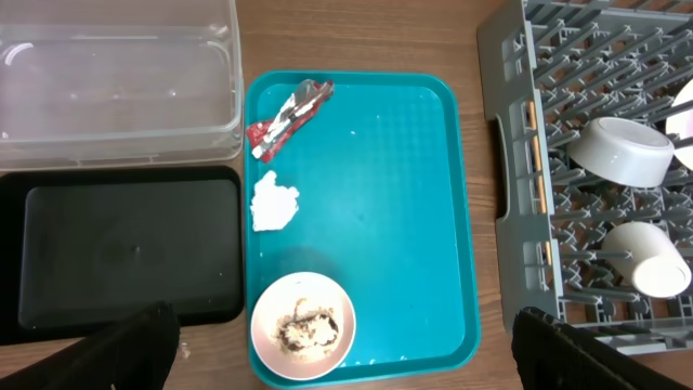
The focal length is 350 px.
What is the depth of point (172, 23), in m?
0.469
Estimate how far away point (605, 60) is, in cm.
57.2
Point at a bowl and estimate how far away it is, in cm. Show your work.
Position in the image: (299, 287)
Edges: (250, 326), (355, 326)
Size in the image = 355 - 250 = 105 px
Physical size ≈ 12.2 cm
Distance = focal length × physical size / size in the image = 350 × 12.2 / 105 = 40.7 cm
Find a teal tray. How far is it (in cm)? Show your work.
Position in the image: (376, 233)
Edges: (247, 231), (469, 218)
Size in the image = √((469 - 247)² + (231 - 218)²) = 222 px
Physical size ≈ 30.3 cm
Distance = focal length × physical size / size in the image = 350 × 30.3 / 222 = 47.8 cm
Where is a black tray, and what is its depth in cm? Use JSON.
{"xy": [121, 237], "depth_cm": 43.1}
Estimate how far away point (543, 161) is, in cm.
43.0
